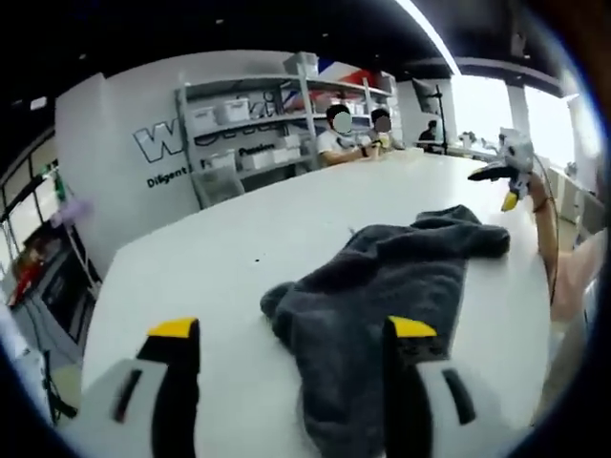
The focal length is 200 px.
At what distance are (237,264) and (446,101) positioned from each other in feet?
20.452

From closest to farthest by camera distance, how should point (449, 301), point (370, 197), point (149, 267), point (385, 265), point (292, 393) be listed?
point (292, 393) < point (449, 301) < point (385, 265) < point (149, 267) < point (370, 197)

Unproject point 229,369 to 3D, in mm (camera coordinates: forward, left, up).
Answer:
(199, 90, -180)

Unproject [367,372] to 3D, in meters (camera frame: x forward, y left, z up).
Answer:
(0.162, -0.071, -0.151)

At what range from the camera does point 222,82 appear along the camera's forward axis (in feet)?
5.303

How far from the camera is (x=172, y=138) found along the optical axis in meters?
1.883

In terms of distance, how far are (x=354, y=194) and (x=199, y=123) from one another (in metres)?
1.777

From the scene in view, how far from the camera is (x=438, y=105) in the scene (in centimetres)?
142.3

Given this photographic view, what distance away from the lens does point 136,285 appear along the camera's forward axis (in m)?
0.383

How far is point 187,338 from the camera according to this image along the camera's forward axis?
0.083 m

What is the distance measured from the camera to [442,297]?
0.741 feet

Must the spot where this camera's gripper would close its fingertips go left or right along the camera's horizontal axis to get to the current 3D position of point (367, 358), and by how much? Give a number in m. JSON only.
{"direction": "right", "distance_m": 0.077}

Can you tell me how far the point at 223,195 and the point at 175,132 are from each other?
136.4cm

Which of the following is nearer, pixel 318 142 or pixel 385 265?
pixel 385 265

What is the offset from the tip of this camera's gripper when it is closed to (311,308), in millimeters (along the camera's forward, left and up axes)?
(122, -18, -53)

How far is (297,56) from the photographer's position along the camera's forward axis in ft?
6.695

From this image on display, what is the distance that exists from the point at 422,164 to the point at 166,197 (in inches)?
101.42

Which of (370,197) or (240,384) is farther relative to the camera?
(370,197)

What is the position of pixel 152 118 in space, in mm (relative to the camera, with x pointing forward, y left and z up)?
(1625, 1747, 1305)

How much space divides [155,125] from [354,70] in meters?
4.357

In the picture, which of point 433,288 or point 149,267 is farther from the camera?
point 149,267

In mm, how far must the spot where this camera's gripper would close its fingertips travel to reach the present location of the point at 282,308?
119

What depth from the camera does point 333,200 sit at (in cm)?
66.8

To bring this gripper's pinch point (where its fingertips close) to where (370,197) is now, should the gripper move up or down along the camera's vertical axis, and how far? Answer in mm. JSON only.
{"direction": "up", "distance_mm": 159}

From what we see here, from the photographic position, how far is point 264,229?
1.817 feet

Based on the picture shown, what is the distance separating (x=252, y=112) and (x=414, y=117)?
14.806ft

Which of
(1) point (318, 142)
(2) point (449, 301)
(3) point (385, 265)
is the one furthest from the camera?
(1) point (318, 142)
